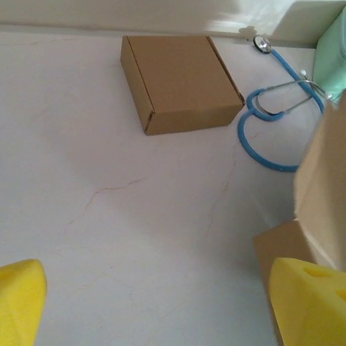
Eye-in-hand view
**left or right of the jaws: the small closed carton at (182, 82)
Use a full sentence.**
In this image, the small closed carton at (182, 82) sits on the gripper's right.

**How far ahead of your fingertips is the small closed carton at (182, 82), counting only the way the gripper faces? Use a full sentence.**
The approach depth from the fingertips to the small closed carton at (182, 82) is about 383 mm.

